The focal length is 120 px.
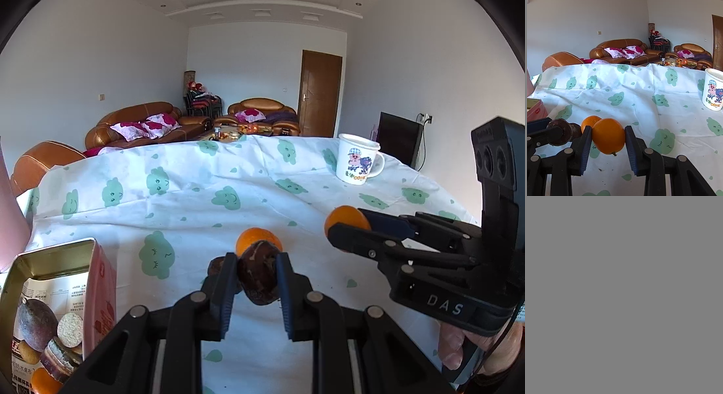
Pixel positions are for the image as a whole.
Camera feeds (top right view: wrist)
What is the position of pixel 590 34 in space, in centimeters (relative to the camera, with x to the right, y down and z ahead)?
(-80.9, -158.7, 244.6)

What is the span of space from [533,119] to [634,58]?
2.620m

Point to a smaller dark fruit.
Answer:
(575, 129)

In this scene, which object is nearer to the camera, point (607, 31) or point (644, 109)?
point (644, 109)

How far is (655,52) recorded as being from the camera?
3250mm

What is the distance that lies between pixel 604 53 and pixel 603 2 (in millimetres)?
1627

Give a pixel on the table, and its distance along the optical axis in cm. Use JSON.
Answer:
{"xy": [643, 90], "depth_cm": 36.3}

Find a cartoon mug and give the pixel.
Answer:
[718,92]

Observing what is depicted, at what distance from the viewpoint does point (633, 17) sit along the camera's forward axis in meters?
3.245

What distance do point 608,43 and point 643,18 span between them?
7.451 feet

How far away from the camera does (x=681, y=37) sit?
339.1 centimetres

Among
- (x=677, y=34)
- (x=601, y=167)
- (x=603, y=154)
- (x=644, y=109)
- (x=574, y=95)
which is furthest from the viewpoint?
(x=677, y=34)

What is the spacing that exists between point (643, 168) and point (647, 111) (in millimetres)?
196

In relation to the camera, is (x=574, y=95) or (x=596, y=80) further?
(x=596, y=80)

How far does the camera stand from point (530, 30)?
140.0 centimetres

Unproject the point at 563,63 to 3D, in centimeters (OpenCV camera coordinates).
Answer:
(-71.2, -41.4, 116.0)

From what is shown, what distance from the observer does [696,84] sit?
336 millimetres

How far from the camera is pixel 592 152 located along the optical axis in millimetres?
172

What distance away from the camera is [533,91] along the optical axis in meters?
0.404

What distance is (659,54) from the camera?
10.525ft

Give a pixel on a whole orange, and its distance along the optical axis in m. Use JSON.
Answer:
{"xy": [608, 136], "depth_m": 0.105}
